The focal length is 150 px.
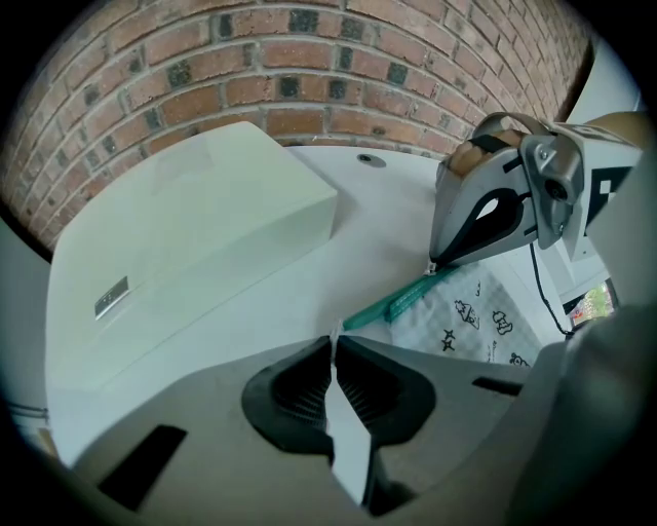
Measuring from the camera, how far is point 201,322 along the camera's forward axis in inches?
3.81

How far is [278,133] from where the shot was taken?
233 mm

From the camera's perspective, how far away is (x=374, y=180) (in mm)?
222

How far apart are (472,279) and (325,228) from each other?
0.152 meters

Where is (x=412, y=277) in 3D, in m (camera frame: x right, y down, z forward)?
(0.079, 0.016, 0.139)

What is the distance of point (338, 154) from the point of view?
0.849 ft

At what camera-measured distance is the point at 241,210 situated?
0.268 feet

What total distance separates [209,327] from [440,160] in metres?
0.617

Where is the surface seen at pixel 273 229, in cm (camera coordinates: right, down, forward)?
(-3.5, -2.0, 9.2)

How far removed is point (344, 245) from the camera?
0.149m

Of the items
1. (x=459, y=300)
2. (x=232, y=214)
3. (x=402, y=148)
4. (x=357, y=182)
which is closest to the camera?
(x=232, y=214)

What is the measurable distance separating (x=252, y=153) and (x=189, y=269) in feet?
0.355

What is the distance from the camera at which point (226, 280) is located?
0.309 feet

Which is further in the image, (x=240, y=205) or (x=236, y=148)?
(x=236, y=148)

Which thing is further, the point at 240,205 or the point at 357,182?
the point at 357,182

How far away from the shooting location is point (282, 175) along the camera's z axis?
0.332 feet

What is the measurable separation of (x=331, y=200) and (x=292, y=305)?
0.083 m

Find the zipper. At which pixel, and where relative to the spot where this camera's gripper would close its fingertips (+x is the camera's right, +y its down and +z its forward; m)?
[395, 301], offset (0.039, -0.024, -0.005)
